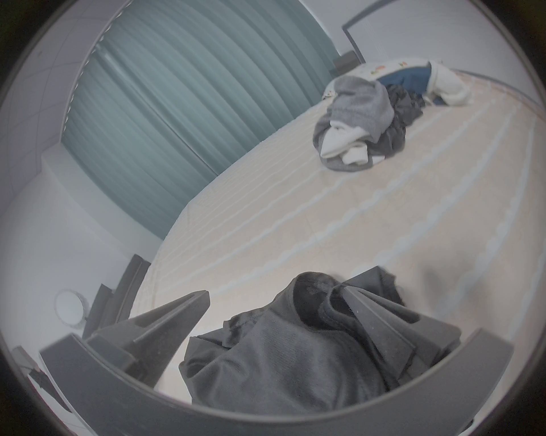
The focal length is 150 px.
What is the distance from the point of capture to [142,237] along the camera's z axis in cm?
184.3

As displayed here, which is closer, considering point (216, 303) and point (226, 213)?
point (216, 303)

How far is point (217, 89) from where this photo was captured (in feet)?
3.283

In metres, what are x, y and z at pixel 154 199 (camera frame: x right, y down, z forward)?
(-1.609, -0.250, 1.670)

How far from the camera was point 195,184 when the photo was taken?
5.238ft

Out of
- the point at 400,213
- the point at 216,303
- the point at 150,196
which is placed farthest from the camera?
the point at 150,196

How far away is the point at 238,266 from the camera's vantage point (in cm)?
27.2

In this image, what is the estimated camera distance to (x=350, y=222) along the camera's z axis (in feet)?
0.615

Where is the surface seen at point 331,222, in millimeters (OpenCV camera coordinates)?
(86, 7, 207)

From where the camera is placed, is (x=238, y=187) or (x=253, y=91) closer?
(x=238, y=187)

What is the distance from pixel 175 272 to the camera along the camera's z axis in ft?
1.501

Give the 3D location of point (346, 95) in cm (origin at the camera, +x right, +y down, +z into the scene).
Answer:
(14.6, -24.4, 22.0)

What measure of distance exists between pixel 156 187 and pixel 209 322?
2010mm

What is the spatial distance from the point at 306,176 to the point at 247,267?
0.233 m

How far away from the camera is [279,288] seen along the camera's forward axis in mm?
189

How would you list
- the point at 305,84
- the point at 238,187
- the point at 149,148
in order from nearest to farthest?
1. the point at 238,187
2. the point at 305,84
3. the point at 149,148

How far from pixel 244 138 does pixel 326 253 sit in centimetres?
145.0

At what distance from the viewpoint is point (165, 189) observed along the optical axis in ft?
5.246

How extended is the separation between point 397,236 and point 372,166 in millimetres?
148

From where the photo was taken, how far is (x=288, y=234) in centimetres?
24.8

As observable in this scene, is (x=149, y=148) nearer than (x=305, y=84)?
No

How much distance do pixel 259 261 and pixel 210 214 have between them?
0.443 meters

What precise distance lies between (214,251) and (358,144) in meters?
0.397
